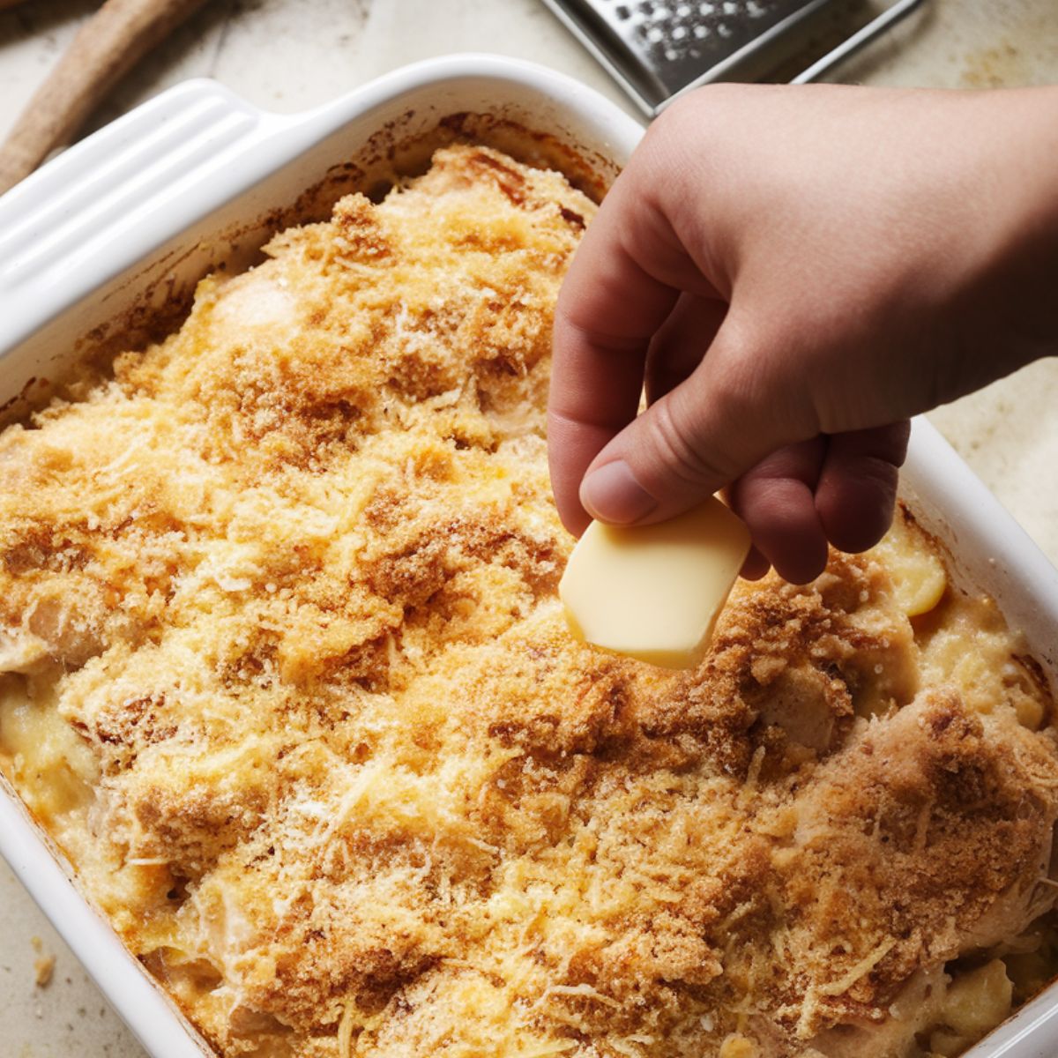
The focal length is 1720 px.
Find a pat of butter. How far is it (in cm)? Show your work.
Pixel: (654, 584)
Opposite edges: (569, 624), (749, 540)
Apparent size = sqrt((749 - 569)^2 + (624 - 540)^2) = 199 px
True size ≈ 3.6 cm
Depth = focal length * true size / apparent size = 1720 * 3.6 / 199 = 31.1 cm
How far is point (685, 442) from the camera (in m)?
0.289
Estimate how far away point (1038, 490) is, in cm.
42.5
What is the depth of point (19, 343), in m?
0.354
